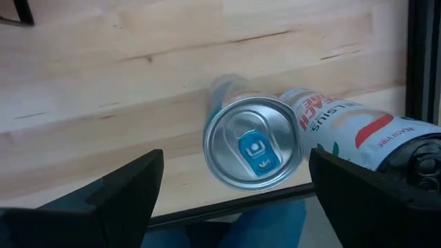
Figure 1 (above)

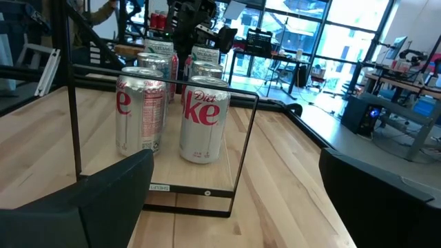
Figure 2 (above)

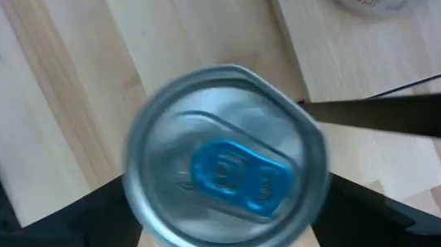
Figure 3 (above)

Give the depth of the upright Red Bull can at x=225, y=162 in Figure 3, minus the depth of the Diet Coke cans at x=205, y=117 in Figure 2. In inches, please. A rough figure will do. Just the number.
-9
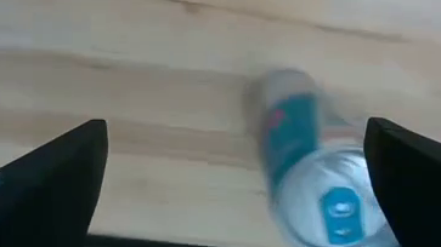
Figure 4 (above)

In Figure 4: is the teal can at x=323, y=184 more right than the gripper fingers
Yes
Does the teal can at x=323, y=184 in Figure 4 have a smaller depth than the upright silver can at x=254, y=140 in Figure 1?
No
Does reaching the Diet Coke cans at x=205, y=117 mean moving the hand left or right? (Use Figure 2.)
left
